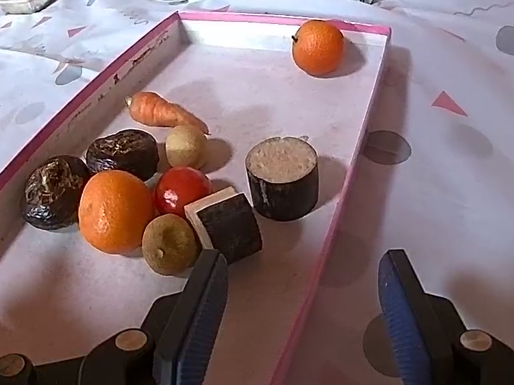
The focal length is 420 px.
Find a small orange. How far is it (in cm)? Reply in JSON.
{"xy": [319, 47], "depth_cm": 27.8}
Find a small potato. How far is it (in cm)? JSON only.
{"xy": [186, 146], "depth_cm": 21.8}
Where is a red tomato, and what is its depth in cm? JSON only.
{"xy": [182, 190], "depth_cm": 19.4}
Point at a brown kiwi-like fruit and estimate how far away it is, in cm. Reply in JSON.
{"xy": [170, 244], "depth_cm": 17.2}
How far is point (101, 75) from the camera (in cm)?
27.2
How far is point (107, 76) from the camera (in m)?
0.277
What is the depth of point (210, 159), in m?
0.241
